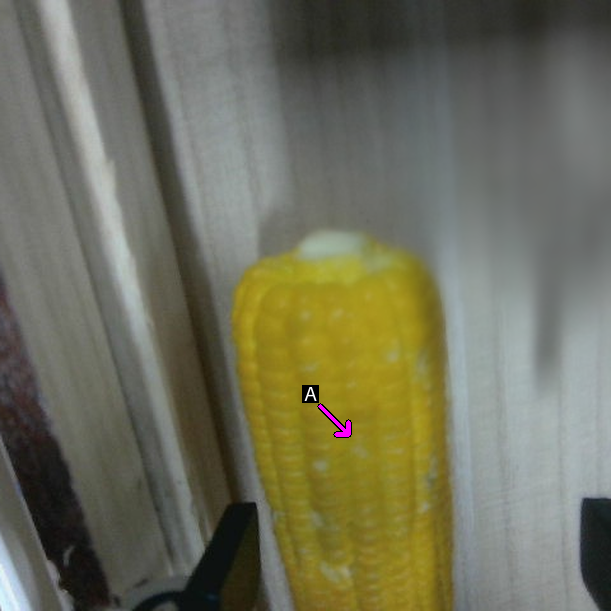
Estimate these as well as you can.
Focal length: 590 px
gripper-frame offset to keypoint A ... left: 17 mm, then up: 33 mm, then back: 27 mm
